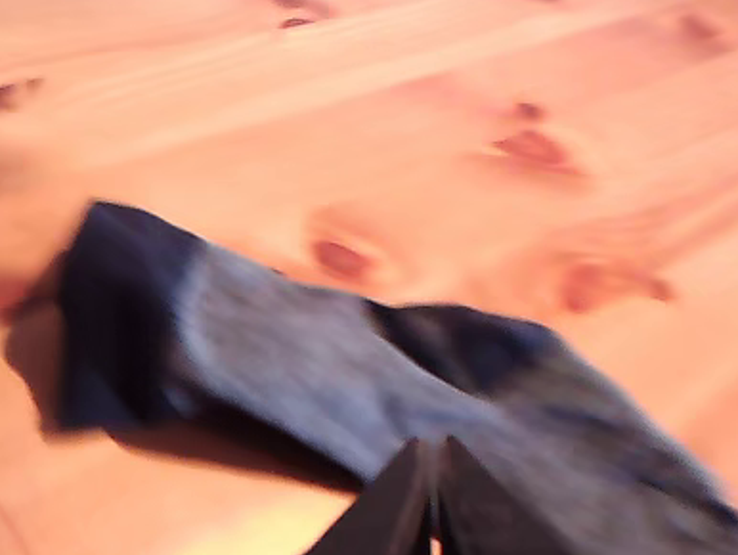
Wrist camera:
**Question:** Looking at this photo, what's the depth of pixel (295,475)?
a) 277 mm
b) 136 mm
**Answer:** a

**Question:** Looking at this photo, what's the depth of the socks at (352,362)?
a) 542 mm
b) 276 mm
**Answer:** b

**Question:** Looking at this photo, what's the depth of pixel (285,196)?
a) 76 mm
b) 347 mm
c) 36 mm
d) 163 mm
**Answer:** b

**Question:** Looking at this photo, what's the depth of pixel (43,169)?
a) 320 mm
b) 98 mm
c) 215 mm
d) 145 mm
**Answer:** a

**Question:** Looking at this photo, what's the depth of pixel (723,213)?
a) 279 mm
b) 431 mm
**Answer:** b

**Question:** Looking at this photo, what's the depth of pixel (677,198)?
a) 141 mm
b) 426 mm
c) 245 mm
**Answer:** b

